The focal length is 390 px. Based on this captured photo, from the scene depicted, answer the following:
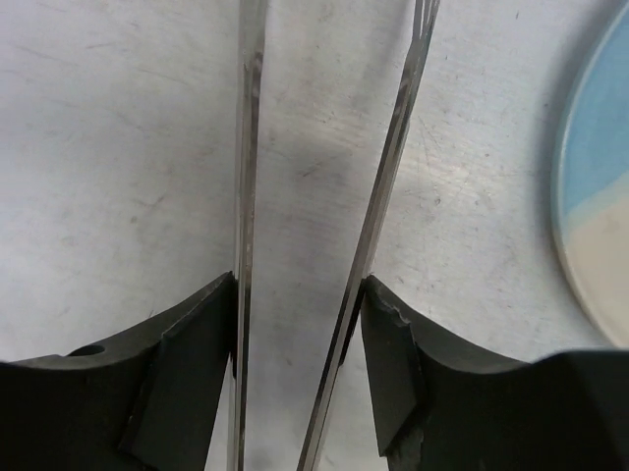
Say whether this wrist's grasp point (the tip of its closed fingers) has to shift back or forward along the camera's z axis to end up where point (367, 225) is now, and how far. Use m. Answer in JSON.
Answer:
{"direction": "forward", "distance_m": 0.019}

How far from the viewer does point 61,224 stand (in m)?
0.17

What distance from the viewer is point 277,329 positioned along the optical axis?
0.18 meters

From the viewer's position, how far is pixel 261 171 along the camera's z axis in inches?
6.48

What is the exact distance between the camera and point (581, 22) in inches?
6.05

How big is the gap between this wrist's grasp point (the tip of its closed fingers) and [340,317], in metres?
0.04

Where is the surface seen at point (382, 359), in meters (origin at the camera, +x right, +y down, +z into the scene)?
(0.018, 0.032, 0.102)

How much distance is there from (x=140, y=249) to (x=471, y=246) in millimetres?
147

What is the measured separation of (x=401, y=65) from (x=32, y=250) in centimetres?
18.0

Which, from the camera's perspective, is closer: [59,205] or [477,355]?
[477,355]

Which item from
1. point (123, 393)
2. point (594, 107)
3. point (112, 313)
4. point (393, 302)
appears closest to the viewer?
point (123, 393)

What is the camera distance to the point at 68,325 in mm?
177

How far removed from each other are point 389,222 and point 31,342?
0.17 meters

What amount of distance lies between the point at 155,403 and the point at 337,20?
15.0 centimetres

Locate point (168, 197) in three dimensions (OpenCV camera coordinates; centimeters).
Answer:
(-6.3, -1.9, 16.7)

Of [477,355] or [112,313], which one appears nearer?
[477,355]

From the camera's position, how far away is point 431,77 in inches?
6.21

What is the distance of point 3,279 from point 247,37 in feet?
0.50

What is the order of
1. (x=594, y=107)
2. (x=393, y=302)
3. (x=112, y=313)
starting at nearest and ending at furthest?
(x=393, y=302), (x=594, y=107), (x=112, y=313)

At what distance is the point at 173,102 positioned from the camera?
15.9cm

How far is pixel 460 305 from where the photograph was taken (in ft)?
0.57

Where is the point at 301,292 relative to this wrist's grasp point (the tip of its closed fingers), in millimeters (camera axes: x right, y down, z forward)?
(0, 7, 25)

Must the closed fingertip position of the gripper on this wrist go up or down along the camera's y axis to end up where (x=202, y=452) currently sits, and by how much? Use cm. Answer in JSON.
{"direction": "down", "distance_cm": 4.1}

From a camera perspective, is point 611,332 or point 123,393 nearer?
point 123,393

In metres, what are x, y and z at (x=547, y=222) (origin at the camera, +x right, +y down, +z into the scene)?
(0.103, -0.008, 0.168)

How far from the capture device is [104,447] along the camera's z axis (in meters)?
0.06

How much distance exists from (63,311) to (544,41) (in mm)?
240
